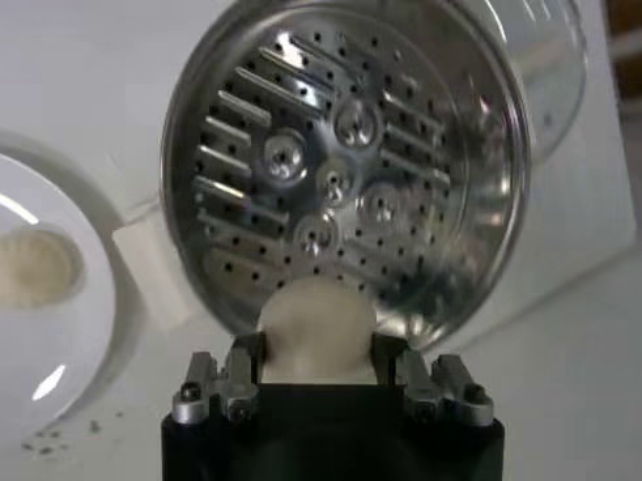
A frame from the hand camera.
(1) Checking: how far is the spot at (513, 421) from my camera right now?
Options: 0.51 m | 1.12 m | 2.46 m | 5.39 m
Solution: 0.51 m
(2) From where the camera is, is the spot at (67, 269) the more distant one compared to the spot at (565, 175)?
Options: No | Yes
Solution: No
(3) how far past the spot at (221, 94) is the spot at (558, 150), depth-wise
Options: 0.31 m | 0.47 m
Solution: 0.31 m
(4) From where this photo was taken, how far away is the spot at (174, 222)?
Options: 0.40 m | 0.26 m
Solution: 0.26 m
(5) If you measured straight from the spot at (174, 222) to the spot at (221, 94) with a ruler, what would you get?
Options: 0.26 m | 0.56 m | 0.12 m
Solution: 0.12 m
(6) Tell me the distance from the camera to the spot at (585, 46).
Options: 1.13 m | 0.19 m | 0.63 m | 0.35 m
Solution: 0.63 m
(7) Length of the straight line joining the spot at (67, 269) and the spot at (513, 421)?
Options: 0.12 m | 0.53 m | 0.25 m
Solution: 0.53 m
